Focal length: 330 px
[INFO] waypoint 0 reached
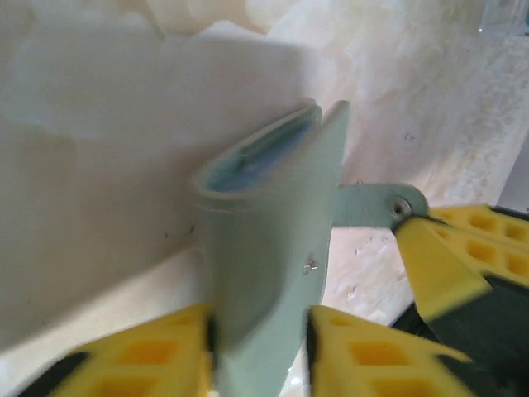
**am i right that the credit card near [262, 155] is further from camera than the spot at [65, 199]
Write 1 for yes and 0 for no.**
1

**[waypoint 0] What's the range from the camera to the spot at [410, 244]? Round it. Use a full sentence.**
The spot at [410, 244] appears at a camera distance of 14 cm.

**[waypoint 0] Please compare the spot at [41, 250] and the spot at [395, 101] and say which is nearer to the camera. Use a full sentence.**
The nearer to the camera, of the spot at [41, 250] and the spot at [395, 101], is the spot at [41, 250].

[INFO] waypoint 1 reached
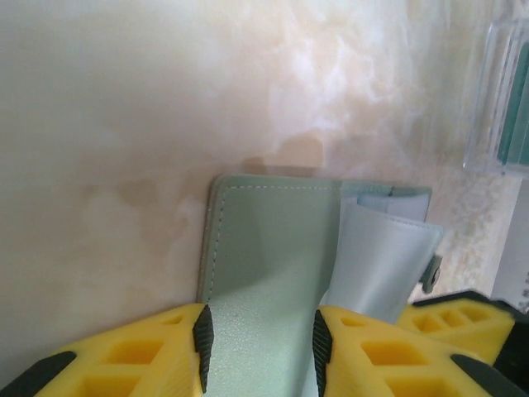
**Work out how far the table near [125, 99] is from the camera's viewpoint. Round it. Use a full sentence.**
The camera is separated from the table near [125, 99] by 7 cm.

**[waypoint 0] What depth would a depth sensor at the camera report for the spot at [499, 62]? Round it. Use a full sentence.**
The camera's distance to the spot at [499, 62] comes out to 27 cm.

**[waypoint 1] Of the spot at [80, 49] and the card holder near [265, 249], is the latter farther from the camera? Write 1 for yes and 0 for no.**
1

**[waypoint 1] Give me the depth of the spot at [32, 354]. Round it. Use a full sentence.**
The estimated depth of the spot at [32, 354] from the camera is 7 cm.

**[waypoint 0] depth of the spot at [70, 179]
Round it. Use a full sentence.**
Along the camera's viewing axis, the spot at [70, 179] is 8 cm out.

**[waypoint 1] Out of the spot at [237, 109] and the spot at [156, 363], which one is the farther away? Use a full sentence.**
Measured from the camera, the farther of the spot at [237, 109] and the spot at [156, 363] is the spot at [237, 109].

